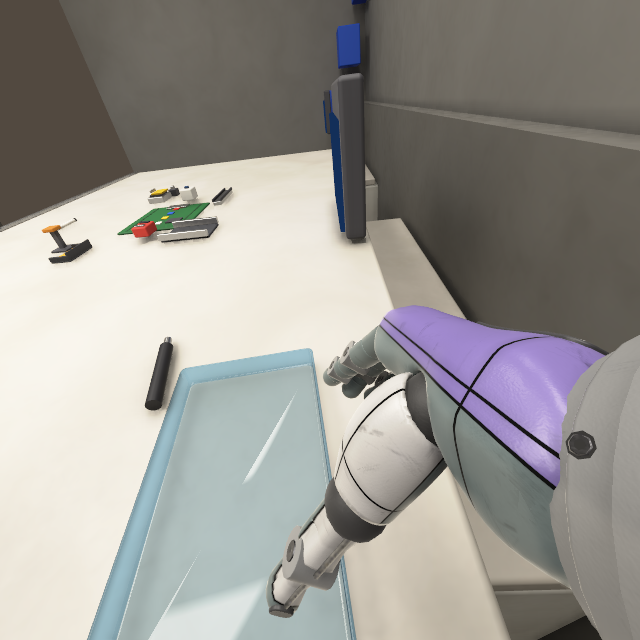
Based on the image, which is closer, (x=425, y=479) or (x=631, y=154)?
(x=425, y=479)

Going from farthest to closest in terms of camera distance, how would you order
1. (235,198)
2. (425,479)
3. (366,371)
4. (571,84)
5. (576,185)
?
1. (235,198)
2. (571,84)
3. (576,185)
4. (366,371)
5. (425,479)

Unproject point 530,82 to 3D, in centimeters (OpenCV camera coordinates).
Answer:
(50.0, -56.4, 71.4)

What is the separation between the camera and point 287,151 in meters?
3.63

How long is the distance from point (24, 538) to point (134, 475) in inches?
3.85

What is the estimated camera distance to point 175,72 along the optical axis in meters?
3.19

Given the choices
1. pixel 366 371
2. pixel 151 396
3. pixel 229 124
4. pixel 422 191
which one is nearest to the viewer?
pixel 366 371

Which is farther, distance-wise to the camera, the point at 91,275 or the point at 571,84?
the point at 91,275

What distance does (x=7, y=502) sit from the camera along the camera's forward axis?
0.32m

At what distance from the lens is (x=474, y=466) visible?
0.06 meters

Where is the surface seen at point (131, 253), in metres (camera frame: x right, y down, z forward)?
(-0.543, -0.192, 0.866)

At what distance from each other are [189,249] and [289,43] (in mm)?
3417

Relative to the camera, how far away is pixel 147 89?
3.27 metres

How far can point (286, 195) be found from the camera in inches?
47.28

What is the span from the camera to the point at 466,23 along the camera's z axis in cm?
98.9

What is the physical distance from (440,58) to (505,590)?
5.498 feet

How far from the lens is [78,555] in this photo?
26.9 centimetres

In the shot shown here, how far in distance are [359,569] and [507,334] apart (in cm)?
25.7

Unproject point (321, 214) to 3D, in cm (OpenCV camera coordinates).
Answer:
(0.5, -33.8, 96.3)

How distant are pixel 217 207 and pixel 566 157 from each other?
106.0cm

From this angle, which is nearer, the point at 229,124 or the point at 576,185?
the point at 576,185

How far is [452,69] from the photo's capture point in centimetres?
112.1

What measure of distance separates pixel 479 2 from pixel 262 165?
125.1 centimetres
